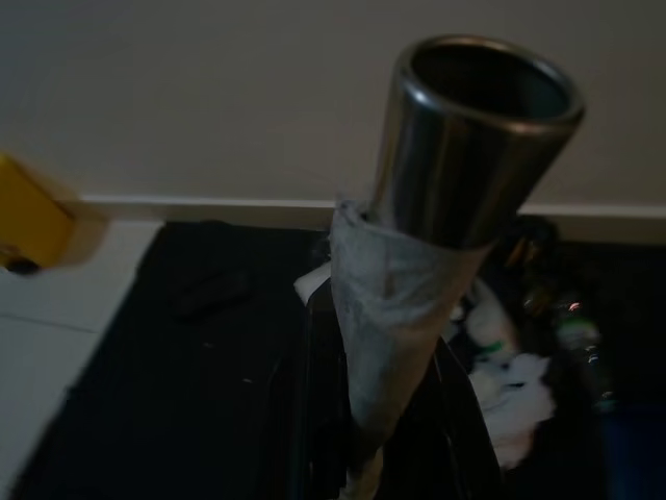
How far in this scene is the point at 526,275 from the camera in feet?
2.133

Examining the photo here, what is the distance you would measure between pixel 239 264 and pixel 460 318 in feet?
1.448

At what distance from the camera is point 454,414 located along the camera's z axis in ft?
0.212

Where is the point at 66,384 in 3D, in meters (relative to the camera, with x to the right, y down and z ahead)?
(-0.521, 0.253, 0.804)

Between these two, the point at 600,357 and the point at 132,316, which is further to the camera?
the point at 132,316

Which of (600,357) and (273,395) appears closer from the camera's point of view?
(273,395)

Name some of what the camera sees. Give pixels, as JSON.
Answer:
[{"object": "broom handle", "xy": [438, 207]}]

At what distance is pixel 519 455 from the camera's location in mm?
530

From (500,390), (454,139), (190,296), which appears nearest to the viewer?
(454,139)

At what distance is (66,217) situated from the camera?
3.338 feet

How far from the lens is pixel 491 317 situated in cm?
61.6

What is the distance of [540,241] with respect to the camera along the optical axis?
2.078 feet

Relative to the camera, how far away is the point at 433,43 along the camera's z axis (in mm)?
64

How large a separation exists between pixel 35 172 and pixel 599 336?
45.07 inches

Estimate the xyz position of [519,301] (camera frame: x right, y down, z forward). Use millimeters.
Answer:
(278, 72, 633)

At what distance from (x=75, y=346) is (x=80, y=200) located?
346 mm

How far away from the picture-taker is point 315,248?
0.782 meters

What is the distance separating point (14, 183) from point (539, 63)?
3.678 feet
